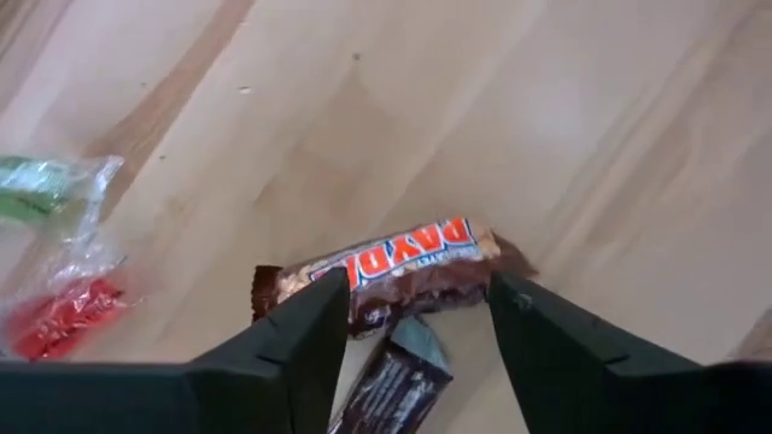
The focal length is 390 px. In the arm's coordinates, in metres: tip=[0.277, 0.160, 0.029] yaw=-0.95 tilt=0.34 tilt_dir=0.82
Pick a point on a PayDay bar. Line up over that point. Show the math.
PayDay bar: pixel (392, 271)
Where the gripper would land: (423, 277)
Gap right in the picture ≈ -0.010 m
Gap up in the picture ≈ 0.003 m
Picture right, in the arm's axes = (cos(yaw), sin(yaw)) = (cos(-0.95), sin(-0.95)) = (0.582, -0.813)
Picture up, in the arm's axes = (-sin(yaw), cos(yaw)) = (0.813, 0.582)
Move = gap right × picture right + gap up × picture up = -0.010 × (0.582, -0.813) + 0.003 × (0.813, 0.582) = (-0.003, 0.010) m
Goal = tip + move = (0.277, 0.160) + (-0.003, 0.010) = (0.274, 0.170) m
Length of the move = √((-0.003)² + 0.010²) = 0.010 m
Already lined up (within 0.02 m)? 0.010 < 0.02, so yes
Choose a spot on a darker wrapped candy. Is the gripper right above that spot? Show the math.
Darker wrapped candy: pixel (392, 385)
Where the gripper would land: (423, 277)
Gap right in the picture ≈ -0.012 m
Gap up in the picture ≈ -0.044 m
Picture right, in the arm's axes = (cos(yaw), sin(yaw)) = (cos(-0.95), sin(-0.95)) = (0.582, -0.813)
Picture up, in the arm's axes = (-sin(yaw), cos(yaw)) = (0.813, 0.582)
Move = gap right × picture right + gap up × picture up = -0.012 × (0.582, -0.813) + (-0.044) × (0.813, 0.582) = (-0.043, -0.016) m
Goal = tip + move = (0.277, 0.160) + (-0.043, -0.016) = (0.234, 0.144) m
Length of the move = √((-0.043)² + (-0.016)²) = 0.046 m
Lined up (within 0.02 m)? 0.046 ≥ 0.02, so no
